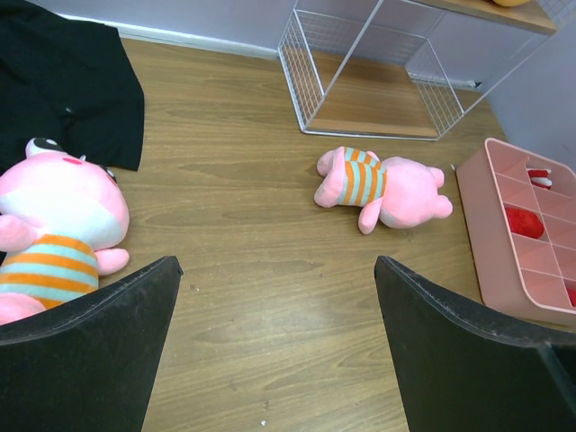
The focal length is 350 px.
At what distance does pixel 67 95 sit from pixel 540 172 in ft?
2.656

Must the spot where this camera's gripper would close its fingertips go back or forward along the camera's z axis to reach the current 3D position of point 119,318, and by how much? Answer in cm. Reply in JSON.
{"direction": "back", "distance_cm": 5.0}

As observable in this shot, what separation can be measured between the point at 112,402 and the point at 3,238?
0.260 meters

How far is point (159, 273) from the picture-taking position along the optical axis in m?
0.130

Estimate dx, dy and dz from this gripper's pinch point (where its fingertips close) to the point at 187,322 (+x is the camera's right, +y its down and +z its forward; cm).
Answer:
(-10.8, 9.5, 24.2)

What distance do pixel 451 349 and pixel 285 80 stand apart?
0.609 meters

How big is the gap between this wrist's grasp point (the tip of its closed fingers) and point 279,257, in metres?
0.319

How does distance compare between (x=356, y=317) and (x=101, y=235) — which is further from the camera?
(x=356, y=317)

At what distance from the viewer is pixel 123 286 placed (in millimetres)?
108

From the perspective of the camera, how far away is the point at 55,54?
1.526 ft

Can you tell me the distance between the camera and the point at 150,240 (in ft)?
1.363

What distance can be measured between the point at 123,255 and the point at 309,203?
0.260 metres

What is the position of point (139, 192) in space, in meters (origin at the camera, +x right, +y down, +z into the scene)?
(-0.187, -0.035, 0.436)

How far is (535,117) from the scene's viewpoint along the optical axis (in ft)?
2.605

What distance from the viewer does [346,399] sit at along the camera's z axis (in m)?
0.418

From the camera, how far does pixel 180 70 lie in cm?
54.5

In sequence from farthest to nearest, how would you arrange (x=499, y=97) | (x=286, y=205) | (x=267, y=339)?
(x=499, y=97)
(x=286, y=205)
(x=267, y=339)

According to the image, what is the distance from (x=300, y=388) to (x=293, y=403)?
0.058ft

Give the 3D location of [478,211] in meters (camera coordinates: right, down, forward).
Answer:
(0.324, -0.016, 0.604)

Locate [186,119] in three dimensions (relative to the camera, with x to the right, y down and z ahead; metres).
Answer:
(-0.150, -0.146, 0.509)

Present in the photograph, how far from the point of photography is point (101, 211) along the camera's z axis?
0.338 metres

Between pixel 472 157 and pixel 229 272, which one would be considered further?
pixel 472 157

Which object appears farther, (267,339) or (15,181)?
(267,339)

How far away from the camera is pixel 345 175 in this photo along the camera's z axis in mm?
483

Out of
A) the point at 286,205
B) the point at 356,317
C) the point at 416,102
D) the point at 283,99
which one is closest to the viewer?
the point at 356,317

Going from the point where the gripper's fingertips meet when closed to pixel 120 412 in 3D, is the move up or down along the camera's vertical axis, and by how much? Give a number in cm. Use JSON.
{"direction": "down", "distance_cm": 3.6}

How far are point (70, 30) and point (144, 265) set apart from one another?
36.3 cm
